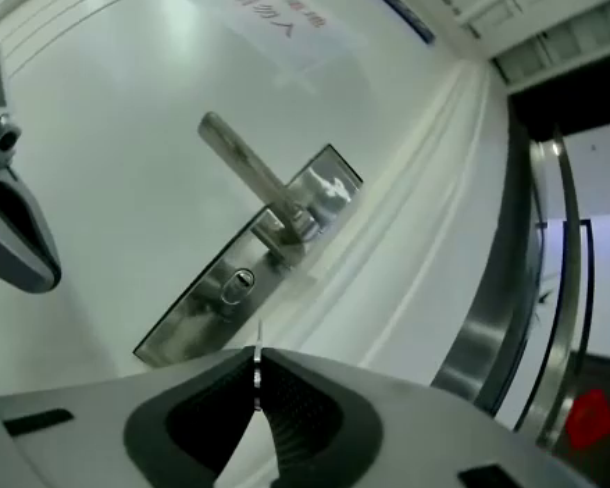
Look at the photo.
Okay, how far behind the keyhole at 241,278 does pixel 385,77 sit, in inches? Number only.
5.1
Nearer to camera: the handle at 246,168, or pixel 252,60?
handle at 246,168
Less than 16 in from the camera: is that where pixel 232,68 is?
Yes
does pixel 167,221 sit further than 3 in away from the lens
Yes
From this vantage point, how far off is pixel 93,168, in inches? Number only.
5.6
